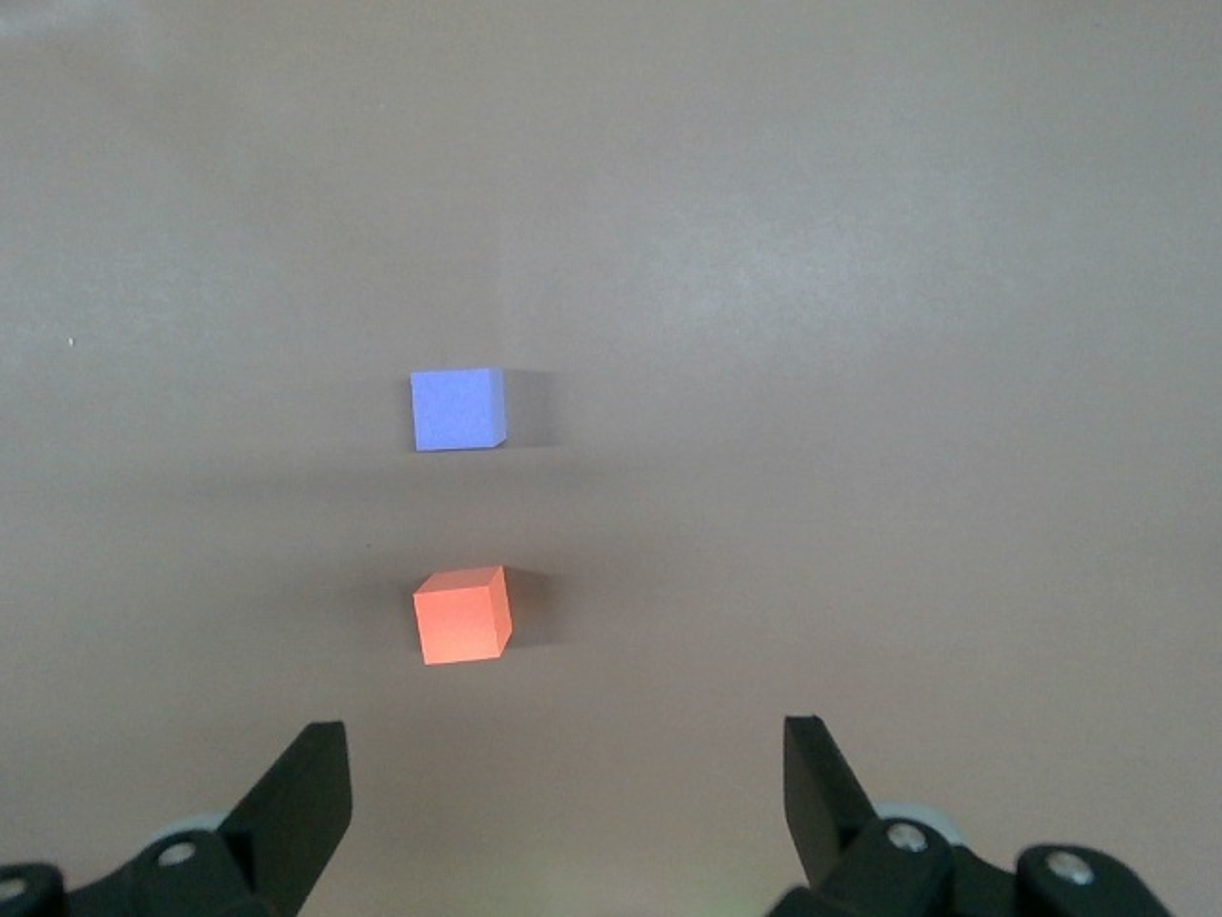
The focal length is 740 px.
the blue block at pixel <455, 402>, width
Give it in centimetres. 7.0
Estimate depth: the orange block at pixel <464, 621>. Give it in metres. 0.586
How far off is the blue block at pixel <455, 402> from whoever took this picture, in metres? 0.553
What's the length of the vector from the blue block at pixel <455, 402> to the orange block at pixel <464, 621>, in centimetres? 17.5
